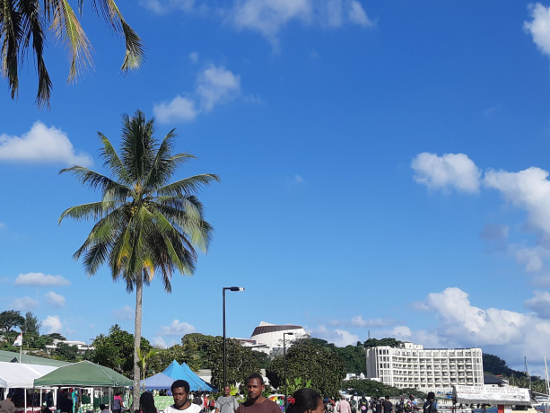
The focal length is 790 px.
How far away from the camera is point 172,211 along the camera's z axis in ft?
105

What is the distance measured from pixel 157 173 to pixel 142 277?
4.24 m

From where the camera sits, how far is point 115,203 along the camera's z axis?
31417 mm

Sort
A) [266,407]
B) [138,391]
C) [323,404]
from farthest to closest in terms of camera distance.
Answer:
[138,391], [266,407], [323,404]

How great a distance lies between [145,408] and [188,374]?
53.2ft

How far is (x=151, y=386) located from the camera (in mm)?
26733

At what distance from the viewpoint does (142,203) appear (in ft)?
103

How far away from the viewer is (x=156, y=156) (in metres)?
31.9

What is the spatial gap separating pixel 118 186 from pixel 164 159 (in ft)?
7.29

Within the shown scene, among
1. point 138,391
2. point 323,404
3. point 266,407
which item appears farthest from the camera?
point 138,391

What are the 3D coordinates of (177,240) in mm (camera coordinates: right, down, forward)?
(-3972, 1364, 31943)

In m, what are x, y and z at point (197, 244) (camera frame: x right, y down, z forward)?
(-3.15, 1.55, 32.12)

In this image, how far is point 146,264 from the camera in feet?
102

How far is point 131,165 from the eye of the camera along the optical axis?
31769 mm

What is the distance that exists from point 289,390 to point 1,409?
90.1ft

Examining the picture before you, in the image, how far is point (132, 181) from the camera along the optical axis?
1252 inches

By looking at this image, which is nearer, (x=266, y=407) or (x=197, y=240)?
(x=266, y=407)

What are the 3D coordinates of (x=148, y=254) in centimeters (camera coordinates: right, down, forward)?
(-498, 189, 3088)

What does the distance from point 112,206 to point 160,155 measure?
2.81 metres

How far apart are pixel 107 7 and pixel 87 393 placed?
120 feet

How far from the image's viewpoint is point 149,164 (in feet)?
105

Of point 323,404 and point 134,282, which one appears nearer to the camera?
point 323,404
